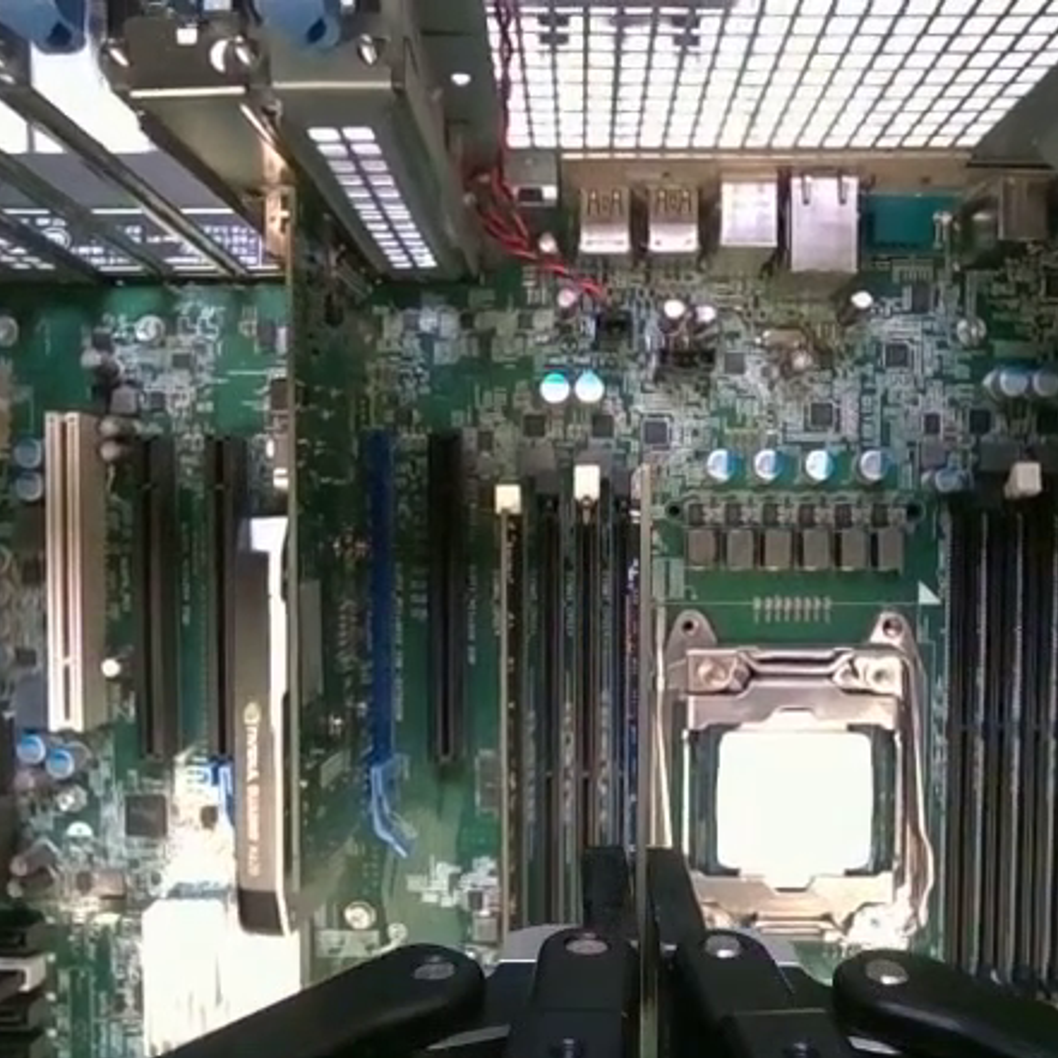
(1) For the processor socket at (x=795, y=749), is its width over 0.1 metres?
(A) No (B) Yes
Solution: A
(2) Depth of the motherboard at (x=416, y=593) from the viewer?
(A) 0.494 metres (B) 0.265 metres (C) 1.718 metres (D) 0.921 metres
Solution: B
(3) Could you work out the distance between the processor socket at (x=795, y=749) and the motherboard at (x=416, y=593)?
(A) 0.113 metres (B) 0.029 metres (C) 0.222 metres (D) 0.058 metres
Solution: A
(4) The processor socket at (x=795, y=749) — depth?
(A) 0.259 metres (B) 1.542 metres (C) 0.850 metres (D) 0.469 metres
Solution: A
